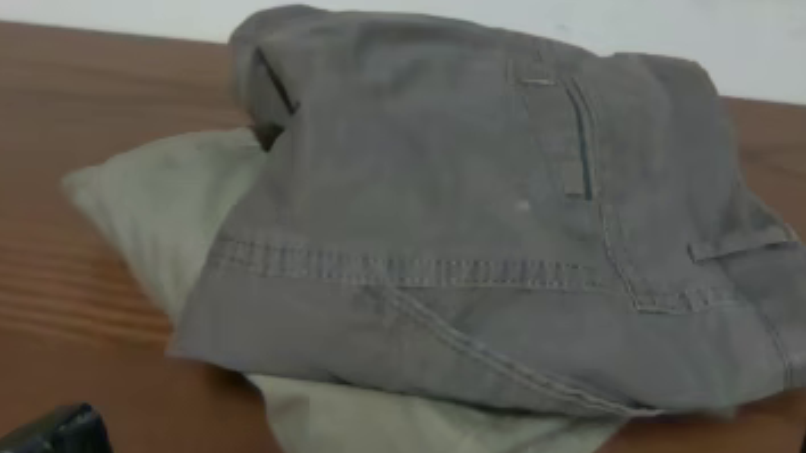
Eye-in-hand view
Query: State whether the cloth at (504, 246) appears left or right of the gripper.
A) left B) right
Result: B) right
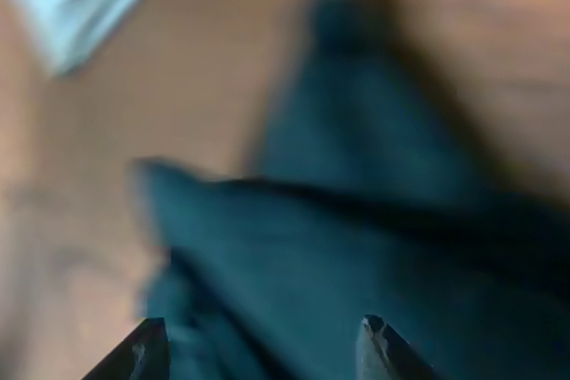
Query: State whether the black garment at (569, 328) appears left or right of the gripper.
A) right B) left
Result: A) right
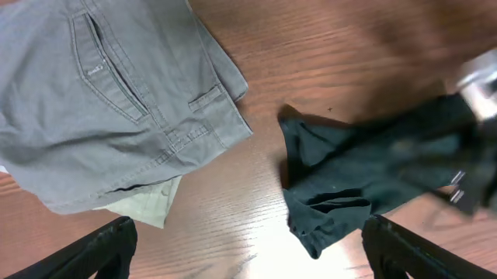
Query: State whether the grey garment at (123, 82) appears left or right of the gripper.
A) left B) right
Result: A) left
